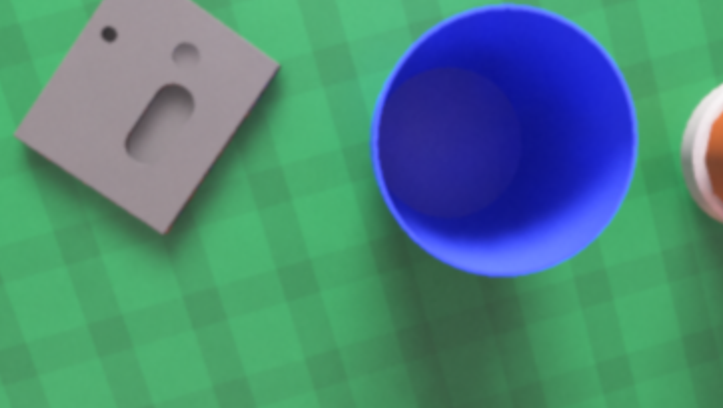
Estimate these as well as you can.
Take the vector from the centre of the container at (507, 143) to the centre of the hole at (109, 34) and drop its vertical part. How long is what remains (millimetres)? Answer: 191
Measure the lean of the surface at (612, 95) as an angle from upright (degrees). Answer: 1
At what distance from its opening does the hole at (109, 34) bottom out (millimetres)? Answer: 7
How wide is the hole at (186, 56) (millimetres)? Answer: 14
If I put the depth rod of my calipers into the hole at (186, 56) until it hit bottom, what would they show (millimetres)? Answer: 3
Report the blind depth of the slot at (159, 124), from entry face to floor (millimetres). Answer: 7
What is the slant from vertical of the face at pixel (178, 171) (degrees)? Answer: 90
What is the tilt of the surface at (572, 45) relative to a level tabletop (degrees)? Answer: 89
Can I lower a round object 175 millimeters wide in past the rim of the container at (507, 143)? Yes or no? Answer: No.
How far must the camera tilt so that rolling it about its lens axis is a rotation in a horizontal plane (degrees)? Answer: 4
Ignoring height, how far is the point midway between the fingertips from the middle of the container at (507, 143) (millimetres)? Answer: 83
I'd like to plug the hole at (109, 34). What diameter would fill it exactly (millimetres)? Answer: 9
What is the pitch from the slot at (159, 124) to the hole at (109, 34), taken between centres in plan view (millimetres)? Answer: 53
